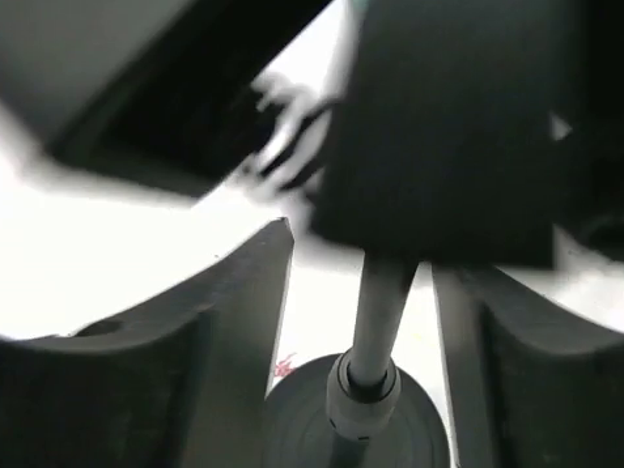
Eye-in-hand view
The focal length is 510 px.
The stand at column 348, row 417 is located 6.5 cm from the end effector's fingertips.
